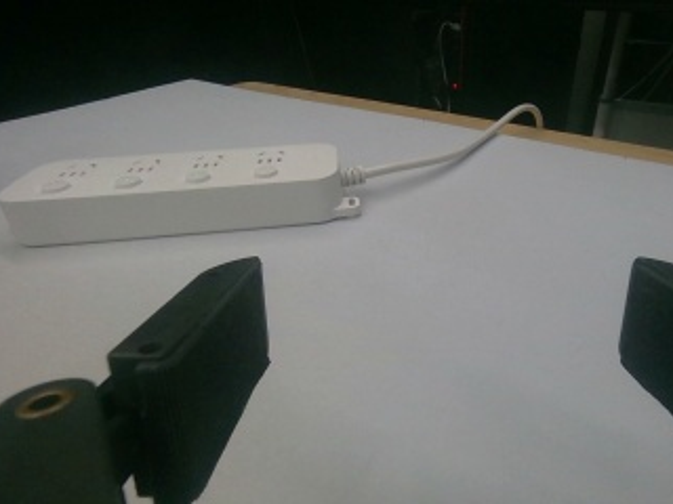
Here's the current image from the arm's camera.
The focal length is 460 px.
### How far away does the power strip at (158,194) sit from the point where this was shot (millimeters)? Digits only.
274

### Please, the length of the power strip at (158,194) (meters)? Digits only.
0.198

